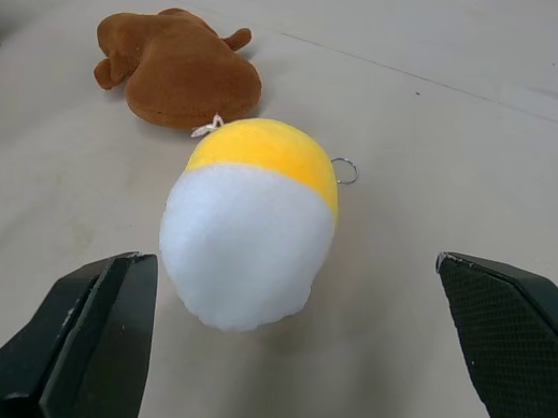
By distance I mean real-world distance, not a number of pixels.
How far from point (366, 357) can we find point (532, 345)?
0.086 metres

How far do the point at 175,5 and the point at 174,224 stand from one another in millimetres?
214

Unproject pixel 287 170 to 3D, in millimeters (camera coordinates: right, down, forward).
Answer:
(3, -13, 142)

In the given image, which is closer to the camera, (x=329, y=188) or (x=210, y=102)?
(x=329, y=188)

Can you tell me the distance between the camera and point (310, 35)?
0.936 feet

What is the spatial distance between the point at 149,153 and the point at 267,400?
131mm

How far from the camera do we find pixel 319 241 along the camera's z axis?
13.9 cm

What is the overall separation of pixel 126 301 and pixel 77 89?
7.75 inches

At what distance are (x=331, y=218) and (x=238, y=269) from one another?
0.124 ft

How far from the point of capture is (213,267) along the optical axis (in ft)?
0.427

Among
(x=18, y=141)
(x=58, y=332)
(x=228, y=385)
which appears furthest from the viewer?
(x=18, y=141)

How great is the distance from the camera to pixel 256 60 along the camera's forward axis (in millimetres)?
263

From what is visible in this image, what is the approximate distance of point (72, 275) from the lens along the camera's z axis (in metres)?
0.077

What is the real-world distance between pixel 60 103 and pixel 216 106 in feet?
0.296

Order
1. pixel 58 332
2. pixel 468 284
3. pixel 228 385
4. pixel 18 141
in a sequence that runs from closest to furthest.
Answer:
pixel 58 332 < pixel 468 284 < pixel 228 385 < pixel 18 141

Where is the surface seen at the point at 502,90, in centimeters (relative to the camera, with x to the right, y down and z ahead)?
(14.0, -7.4, 27.5)

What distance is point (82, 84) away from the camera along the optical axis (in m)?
0.236

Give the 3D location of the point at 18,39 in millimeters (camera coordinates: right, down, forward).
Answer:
(-163, -106, 256)

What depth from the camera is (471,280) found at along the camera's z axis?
0.091 m

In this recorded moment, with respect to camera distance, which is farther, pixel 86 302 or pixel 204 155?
pixel 204 155

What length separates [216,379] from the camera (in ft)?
0.470

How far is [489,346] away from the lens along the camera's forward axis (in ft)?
0.277

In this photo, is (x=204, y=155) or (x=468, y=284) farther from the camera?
(x=204, y=155)
